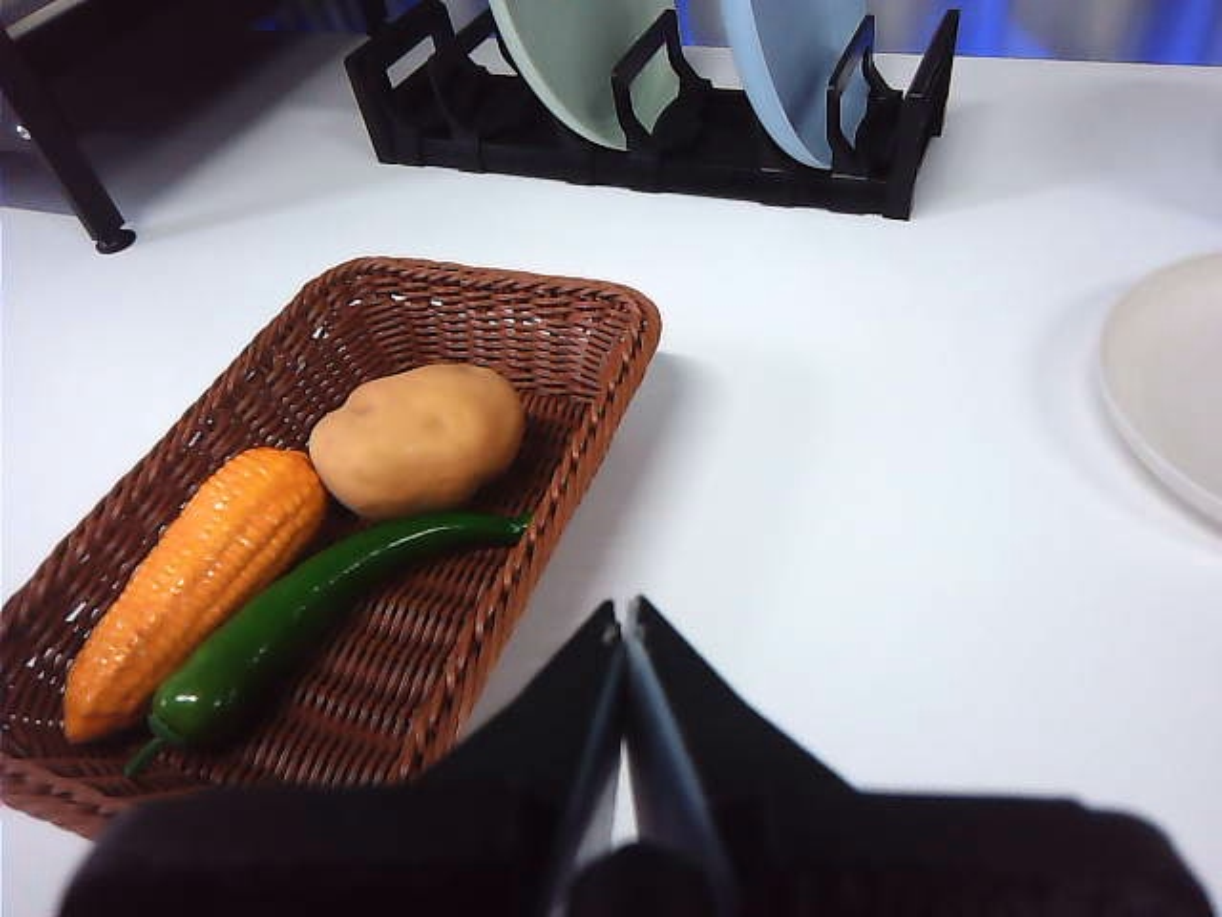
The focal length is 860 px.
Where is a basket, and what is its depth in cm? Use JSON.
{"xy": [466, 631], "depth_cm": 29.2}
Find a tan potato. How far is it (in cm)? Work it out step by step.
Pixel: (419, 438)
Endpoints: (315, 471), (525, 411)
Size in pixels = √((525 − 315)² + (471 − 411)²) = 218 px
Real size ≈ 9.2 cm
Distance = focal length × real size ÷ size in pixels = 860 × 9.2 ÷ 218 = 36.3 cm
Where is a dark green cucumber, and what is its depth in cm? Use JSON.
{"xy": [306, 610], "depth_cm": 33.5}
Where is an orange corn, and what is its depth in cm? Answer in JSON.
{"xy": [197, 581], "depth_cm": 33.4}
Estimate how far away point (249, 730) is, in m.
0.33
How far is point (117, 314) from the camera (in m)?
0.58
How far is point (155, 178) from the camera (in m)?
0.71
